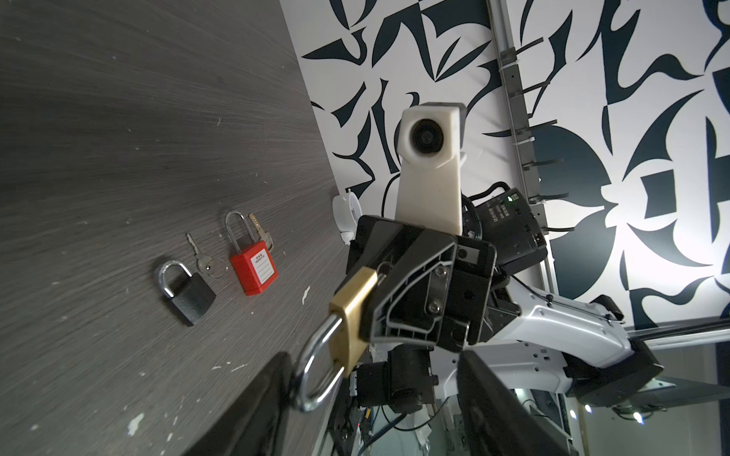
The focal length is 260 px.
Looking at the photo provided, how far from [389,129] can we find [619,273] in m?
0.655

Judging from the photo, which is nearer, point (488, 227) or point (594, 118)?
point (488, 227)

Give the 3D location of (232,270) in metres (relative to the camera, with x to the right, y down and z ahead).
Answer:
(-0.141, 0.042, 0.283)

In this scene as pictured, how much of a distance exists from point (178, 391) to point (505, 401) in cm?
24.1

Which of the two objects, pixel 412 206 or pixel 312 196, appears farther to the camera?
pixel 312 196

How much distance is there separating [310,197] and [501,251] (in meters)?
0.359

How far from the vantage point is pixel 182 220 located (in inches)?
9.52

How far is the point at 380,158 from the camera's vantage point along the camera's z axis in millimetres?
671

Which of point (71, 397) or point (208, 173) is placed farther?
point (208, 173)

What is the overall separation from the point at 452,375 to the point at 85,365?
40.4 cm

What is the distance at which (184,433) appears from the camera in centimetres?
20.8

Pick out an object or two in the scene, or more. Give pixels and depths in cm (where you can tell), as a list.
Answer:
- brass padlock (352, 315): 9.9 cm
- steel shackle (313, 375)

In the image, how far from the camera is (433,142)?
0.512ft

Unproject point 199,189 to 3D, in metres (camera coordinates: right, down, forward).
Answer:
(-0.166, -0.036, 0.265)

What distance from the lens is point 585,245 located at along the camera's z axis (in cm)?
61.9

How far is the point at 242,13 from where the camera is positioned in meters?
0.410

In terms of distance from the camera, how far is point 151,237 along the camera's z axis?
0.214m

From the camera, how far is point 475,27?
55.4 centimetres
